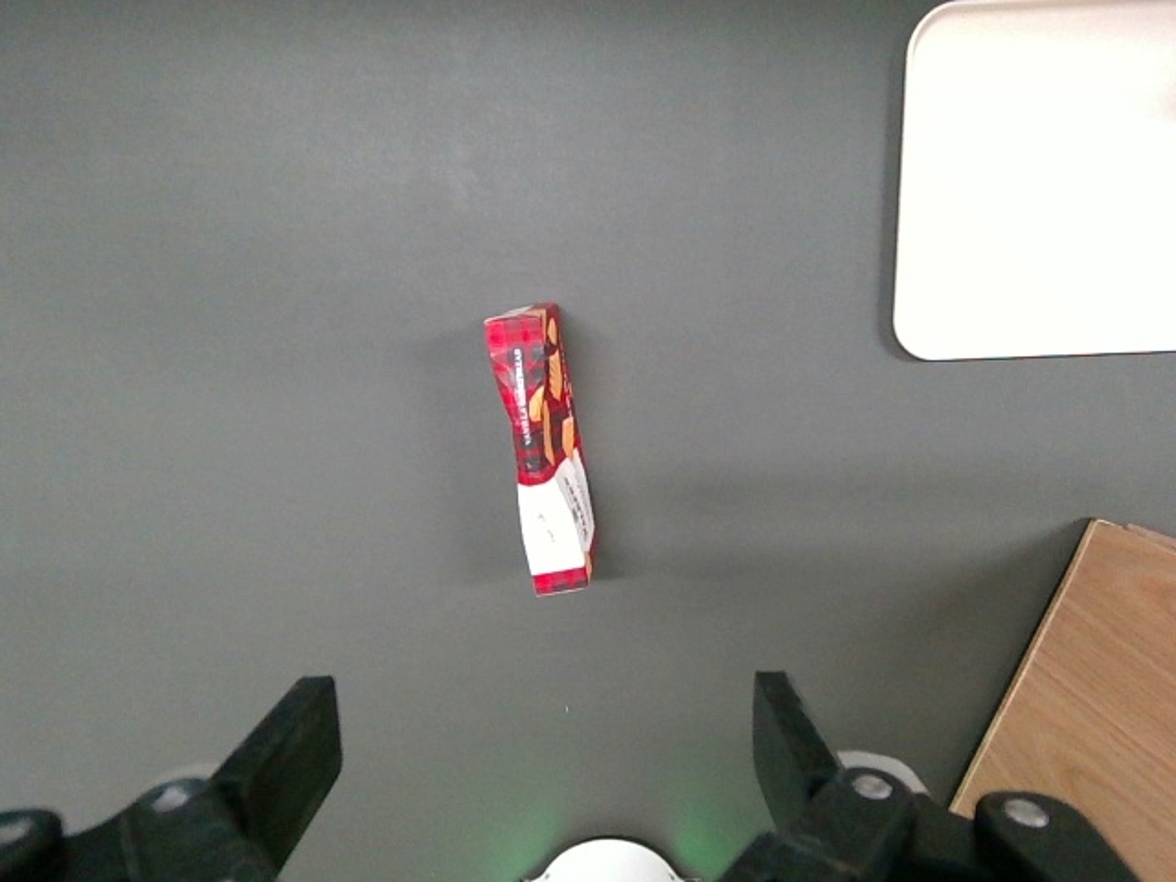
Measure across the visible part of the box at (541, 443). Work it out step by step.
Real size ≈ 21.7 cm
Edges: (519, 310), (567, 591)
Size in the image = sqrt((567 - 519)^2 + (591 - 310)^2) = 285 px
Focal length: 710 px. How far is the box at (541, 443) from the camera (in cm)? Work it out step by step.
Distance from the camera = focal length * real size / size in the image = 710 * 21.7 / 285 = 54.1 cm
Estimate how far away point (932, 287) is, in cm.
57.7
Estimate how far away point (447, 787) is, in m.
0.706
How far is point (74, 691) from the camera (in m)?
0.693
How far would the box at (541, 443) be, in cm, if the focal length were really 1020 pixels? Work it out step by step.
Distance from the camera = focal length * real size / size in the image = 1020 * 21.7 / 285 = 77.7 cm
